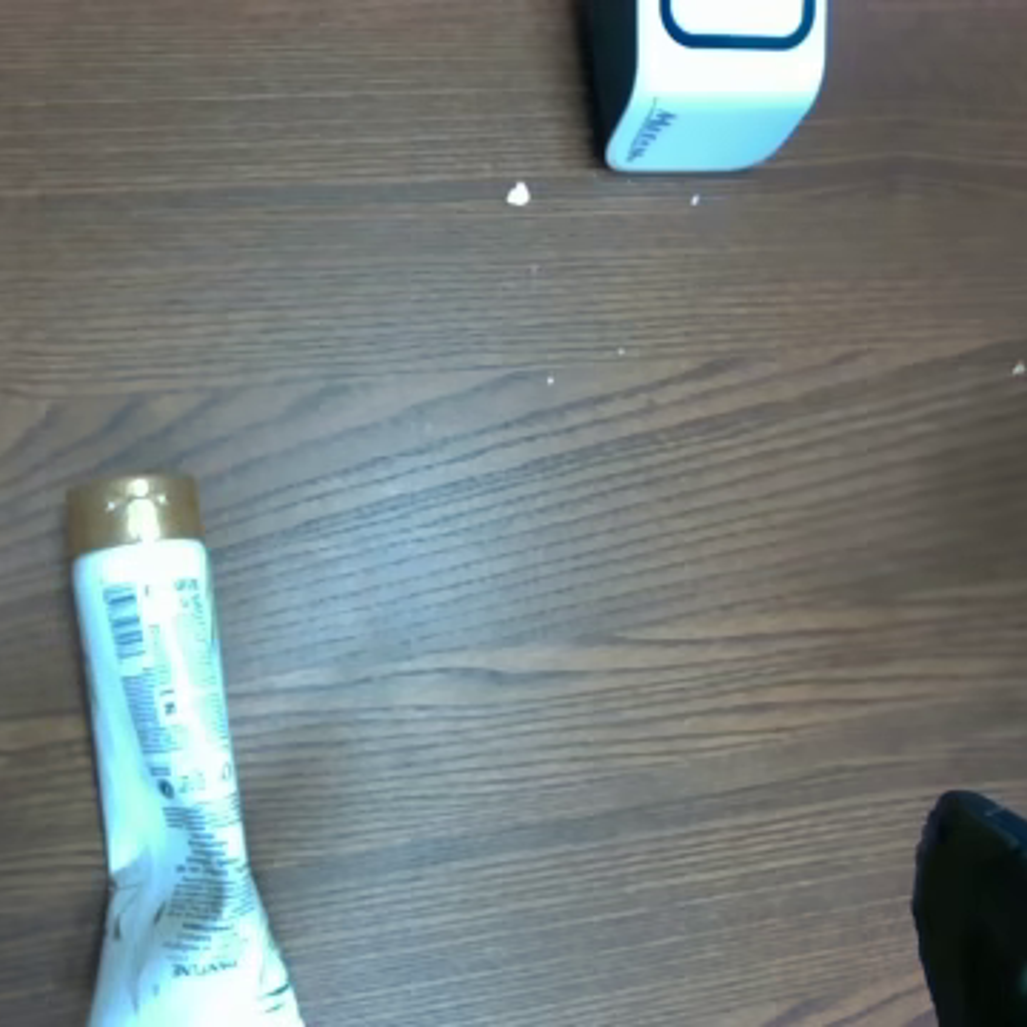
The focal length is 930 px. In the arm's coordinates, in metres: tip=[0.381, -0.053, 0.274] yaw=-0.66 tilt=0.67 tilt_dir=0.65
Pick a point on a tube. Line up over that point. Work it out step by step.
Tube: at (192, 959)
Spot straight below the gripper: (267, 733)
Error right in the picture ≈ -0.024 m
Error up in the picture ≈ -0.072 m
Picture right, in the arm's axes = (cos(yaw), sin(yaw)) = (cos(-0.66), sin(-0.66)) = (0.790, -0.613)
Picture up, in the arm's axes = (-sin(yaw), cos(yaw)) = (0.613, 0.790)
Move = error right × picture right + error up × picture up = -0.024 × (0.790, -0.613) + (-0.072) × (0.613, 0.790) = (-0.063, -0.042) m
Goal = tip + move = (0.381, -0.053) + (-0.063, -0.042) = (0.318, -0.095) m
Length of the move = √((-0.063)² + (-0.042)²) = 0.076 m
Already lined up (within 0.02 m)? 0.076 ≥ 0.02, so no
